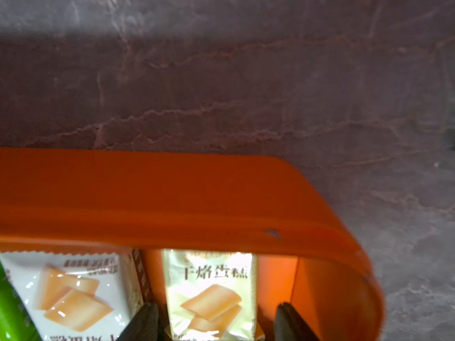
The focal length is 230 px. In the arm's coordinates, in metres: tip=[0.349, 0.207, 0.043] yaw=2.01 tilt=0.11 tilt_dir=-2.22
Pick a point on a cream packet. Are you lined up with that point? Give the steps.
Cream packet: pixel (211, 295)
Spot straight below the gripper: (216, 291)
Offset right in the image ≈ -0.002 m
Offset up in the image ≈ -0.002 m
Image right, in the arm's axes = (cos(yaw), sin(yaw)) = (cos(2.01), sin(2.01)) = (-0.425, 0.905)
Image up, in the arm's axes = (-sin(yaw), cos(yaw)) = (-0.905, -0.425)
Move = offset right × image right + offset up × image up = -0.002 × (-0.425, 0.905) + (-0.002) × (-0.905, -0.425) = (0.003, -0.001) m
Target = tip + move = (0.349, 0.207) + (0.003, -0.001) = (0.352, 0.206) m
Distance to move = √(0.003² + (-0.001)²) = 0.003 m
Lined up (within 0.02 m)? 0.003 < 0.02, so yes
